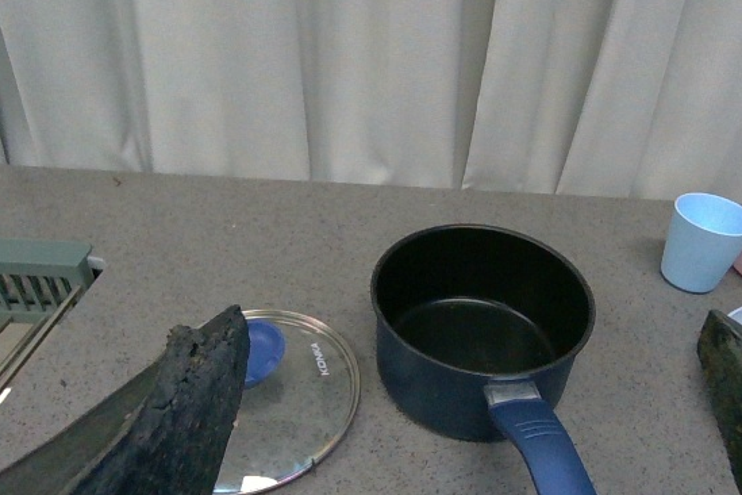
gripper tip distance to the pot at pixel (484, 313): 16.1 in
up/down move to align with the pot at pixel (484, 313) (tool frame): 10.0 in down
